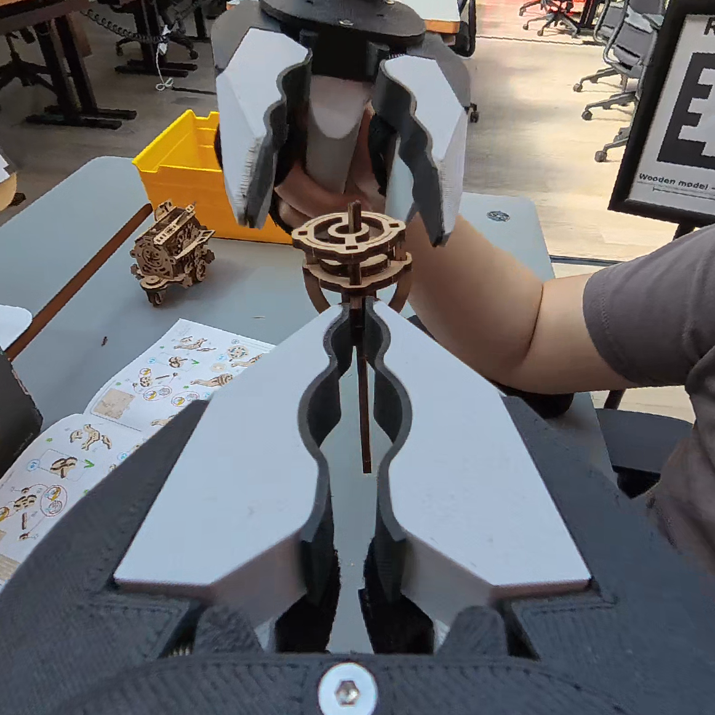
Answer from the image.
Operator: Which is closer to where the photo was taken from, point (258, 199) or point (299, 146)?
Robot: Point (258, 199) is closest.
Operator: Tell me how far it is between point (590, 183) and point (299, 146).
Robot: The distance is about 291.2 centimetres.
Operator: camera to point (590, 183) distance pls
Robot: Maybe 268.8 centimetres.
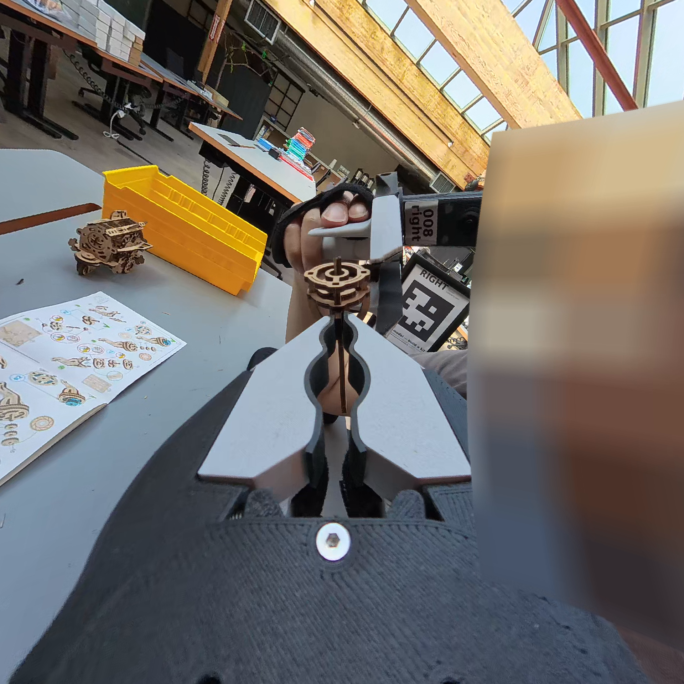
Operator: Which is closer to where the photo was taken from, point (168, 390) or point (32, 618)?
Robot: Point (32, 618) is closest.
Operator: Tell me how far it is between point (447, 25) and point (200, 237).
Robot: The distance is about 453.9 centimetres.
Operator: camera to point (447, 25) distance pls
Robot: Maybe 323.0 centimetres.
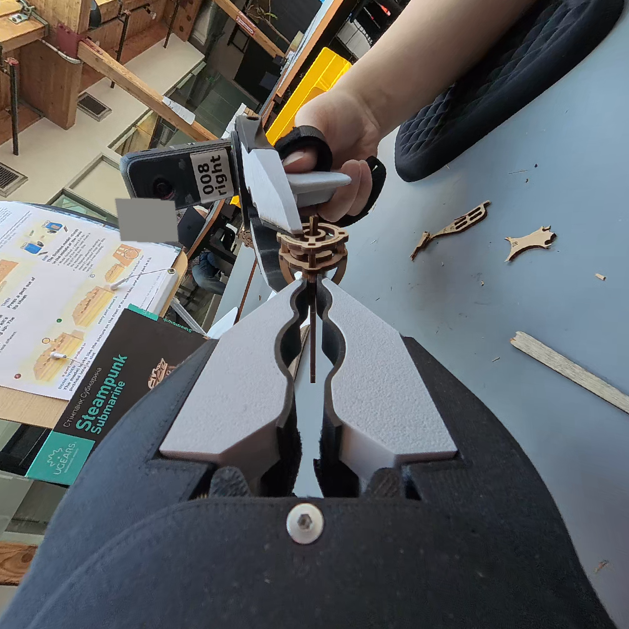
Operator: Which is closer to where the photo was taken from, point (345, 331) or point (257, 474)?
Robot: Point (257, 474) is closest.
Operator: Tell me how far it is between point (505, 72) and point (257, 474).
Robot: The distance is about 32.8 centimetres.
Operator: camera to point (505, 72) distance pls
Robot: Maybe 24.0 centimetres.
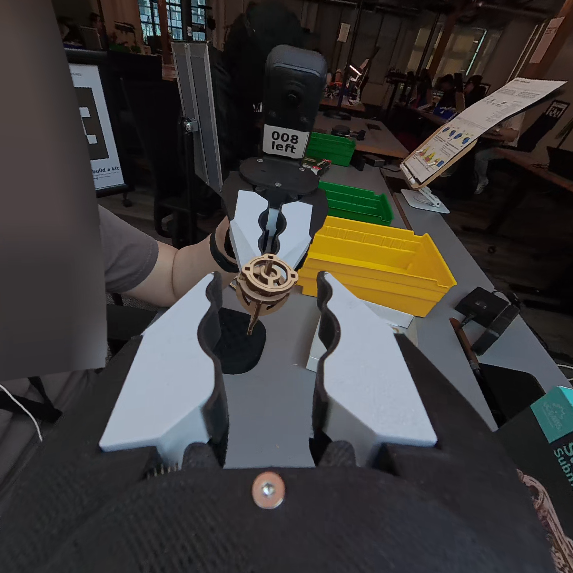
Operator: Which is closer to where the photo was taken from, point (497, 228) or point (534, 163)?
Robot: Point (534, 163) is closest.
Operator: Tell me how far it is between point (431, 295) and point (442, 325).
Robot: The distance is about 8.4 centimetres.
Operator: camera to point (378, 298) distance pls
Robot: Maybe 58.2 centimetres.
